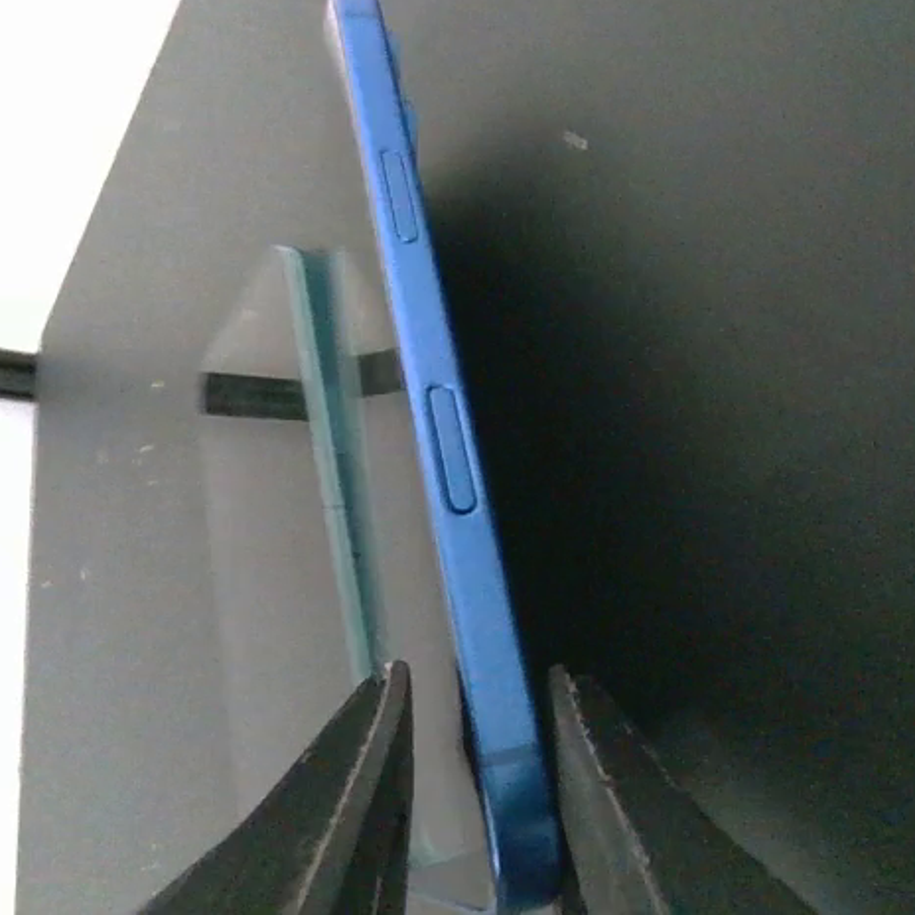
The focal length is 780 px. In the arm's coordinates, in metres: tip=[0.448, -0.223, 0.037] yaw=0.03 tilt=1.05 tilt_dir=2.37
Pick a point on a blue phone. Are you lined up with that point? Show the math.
Blue phone: at (521, 825)
Going straight down, the gripper lands at: (605, 704)
Gap right in the picture ~ 0.013 m (measured parallel to the ground, though from here the point appears left of the landing spot)
Gap up in the picture ~ -0.010 m
Picture right, in the arm's axes = (cos(yaw), sin(yaw)) = (cos(0.03), sin(0.03)) = (1.000, 0.030)
Picture up, in the arm's axes = (-sin(yaw), cos(yaw)) = (-0.030, 1.000)
Move = gap right * picture right + gap up * picture up = 0.013 * (1.000, 0.030) + (-0.010) * (-0.030, 1.000) = (0.013, -0.010) m
New position = tip + move = (0.448, -0.223) + (0.013, -0.010) = (0.461, -0.233) m
Length of the move = sqrt(0.013**2 + (-0.010)**2) = 0.016 m
Lined up (within 0.02 m)? 0.016 < 0.02, so yes
